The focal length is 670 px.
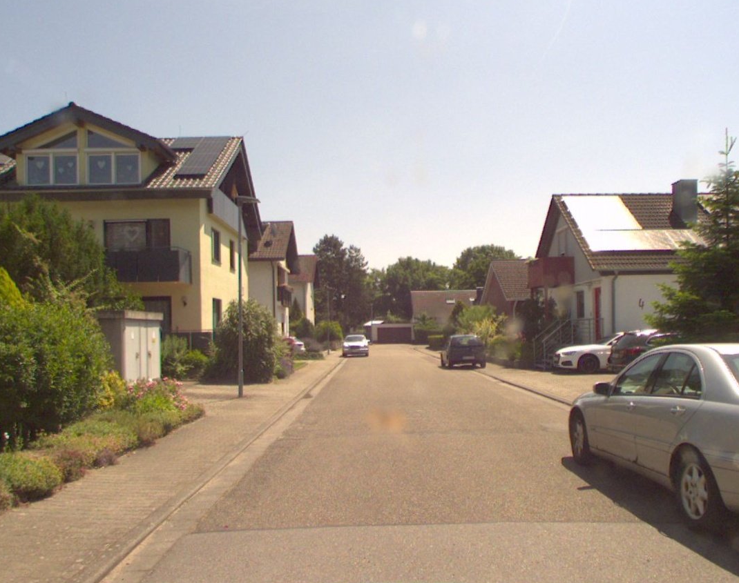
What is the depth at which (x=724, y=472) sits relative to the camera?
450cm

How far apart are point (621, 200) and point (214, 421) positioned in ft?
74.4

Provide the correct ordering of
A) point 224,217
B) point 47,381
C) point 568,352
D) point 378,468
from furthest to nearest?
point 224,217, point 568,352, point 47,381, point 378,468

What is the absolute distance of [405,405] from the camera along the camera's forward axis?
13789mm

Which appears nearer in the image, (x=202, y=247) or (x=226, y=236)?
(x=202, y=247)

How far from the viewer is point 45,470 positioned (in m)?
6.40

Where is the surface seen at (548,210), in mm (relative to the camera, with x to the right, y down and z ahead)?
(8124, -3611, 30787)

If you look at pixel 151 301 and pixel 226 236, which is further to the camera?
pixel 226 236

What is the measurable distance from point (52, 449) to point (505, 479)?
5140mm

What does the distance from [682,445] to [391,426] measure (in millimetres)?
5911

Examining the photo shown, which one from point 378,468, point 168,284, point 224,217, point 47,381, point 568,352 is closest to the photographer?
point 378,468

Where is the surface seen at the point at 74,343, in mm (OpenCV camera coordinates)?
(-4106, 735, 9315)

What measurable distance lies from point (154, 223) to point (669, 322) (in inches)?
717

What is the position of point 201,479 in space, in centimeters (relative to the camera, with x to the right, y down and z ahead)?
(-181, 200, 710)

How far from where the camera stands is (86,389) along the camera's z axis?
9.57 meters

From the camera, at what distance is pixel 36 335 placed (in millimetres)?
8896

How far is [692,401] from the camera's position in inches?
201

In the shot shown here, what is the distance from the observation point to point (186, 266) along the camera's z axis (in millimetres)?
24183

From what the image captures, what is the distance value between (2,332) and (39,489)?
308 centimetres

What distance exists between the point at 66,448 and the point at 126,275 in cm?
1643

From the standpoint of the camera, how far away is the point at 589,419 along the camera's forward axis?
728 centimetres

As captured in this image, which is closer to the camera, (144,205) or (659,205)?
(144,205)

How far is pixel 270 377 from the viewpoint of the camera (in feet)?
68.9
